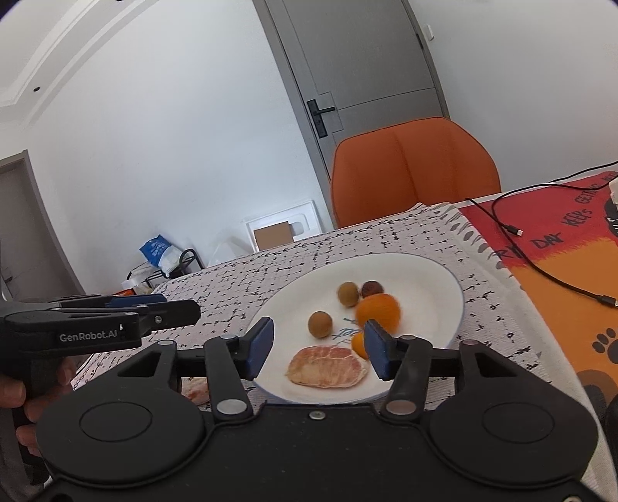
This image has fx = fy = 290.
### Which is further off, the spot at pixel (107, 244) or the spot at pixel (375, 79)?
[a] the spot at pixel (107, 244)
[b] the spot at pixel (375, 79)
a

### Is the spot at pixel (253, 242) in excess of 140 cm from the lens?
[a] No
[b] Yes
b

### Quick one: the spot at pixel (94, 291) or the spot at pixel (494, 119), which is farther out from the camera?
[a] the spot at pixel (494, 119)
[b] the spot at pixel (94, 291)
b

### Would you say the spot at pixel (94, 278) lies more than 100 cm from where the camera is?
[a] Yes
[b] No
a

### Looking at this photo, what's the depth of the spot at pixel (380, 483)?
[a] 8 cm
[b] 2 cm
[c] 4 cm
c

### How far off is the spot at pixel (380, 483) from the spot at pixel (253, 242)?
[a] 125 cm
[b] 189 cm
b

